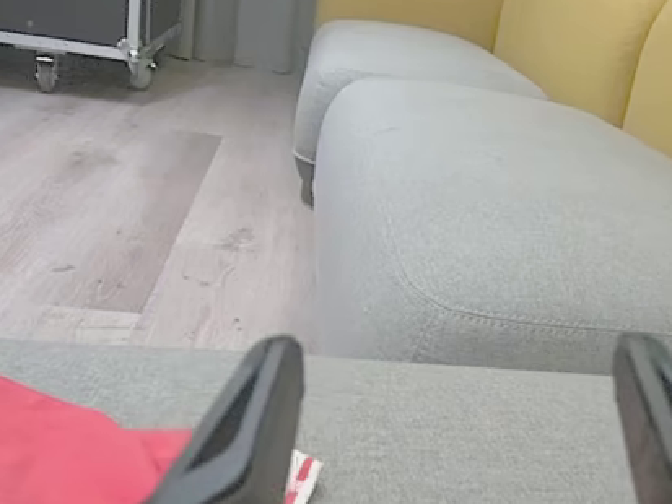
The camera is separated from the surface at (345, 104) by 1.39 m.
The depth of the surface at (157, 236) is 1.56 m.
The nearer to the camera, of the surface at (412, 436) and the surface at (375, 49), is the surface at (412, 436).
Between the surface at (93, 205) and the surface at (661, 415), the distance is 1.69 m.
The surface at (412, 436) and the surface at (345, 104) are 1.10 m apart.
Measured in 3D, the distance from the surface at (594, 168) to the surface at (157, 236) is 0.89 m.
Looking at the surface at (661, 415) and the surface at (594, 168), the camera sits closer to the surface at (661, 415).
